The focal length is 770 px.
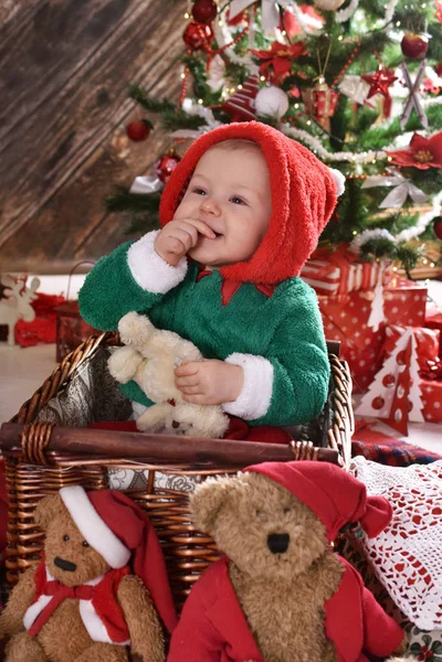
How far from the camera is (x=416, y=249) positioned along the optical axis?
200cm

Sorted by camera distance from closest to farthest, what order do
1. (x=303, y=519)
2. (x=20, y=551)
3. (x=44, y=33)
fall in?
(x=303, y=519), (x=20, y=551), (x=44, y=33)

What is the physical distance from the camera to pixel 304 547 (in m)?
0.74

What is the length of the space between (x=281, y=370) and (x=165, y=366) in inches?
6.1

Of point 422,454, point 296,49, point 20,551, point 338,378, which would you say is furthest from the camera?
point 296,49

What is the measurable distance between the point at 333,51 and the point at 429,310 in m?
0.82

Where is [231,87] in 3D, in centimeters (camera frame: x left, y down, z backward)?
(-3, -73, -231)

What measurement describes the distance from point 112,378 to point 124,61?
7.01 feet

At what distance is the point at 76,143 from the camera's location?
3.10m

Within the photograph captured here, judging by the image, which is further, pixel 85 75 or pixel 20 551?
pixel 85 75

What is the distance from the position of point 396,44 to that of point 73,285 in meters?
1.68

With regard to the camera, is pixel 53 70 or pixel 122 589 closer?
pixel 122 589

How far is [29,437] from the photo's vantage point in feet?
2.70

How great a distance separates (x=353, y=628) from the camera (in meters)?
0.78

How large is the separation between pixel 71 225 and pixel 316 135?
1.41 metres

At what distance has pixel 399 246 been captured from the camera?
199 centimetres

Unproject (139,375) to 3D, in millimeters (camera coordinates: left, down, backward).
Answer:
(112, 62, -1063)

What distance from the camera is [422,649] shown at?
36.7 inches

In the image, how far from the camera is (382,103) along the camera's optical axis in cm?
244

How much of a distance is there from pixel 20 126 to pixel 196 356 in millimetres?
2285

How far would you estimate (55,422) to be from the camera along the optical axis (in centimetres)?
102

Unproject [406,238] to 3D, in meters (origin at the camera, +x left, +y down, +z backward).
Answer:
(-0.49, -0.25, -2.04)

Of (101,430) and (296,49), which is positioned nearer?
(101,430)
